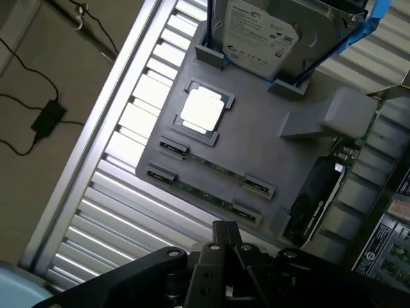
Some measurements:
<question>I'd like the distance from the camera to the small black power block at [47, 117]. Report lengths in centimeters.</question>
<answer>roughly 120.2 cm</answer>
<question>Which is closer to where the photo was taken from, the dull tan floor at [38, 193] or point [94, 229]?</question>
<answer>point [94, 229]</answer>
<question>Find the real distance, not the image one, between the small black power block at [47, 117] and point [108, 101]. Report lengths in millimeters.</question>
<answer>roughly 1094 mm</answer>
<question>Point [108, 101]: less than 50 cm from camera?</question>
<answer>yes</answer>
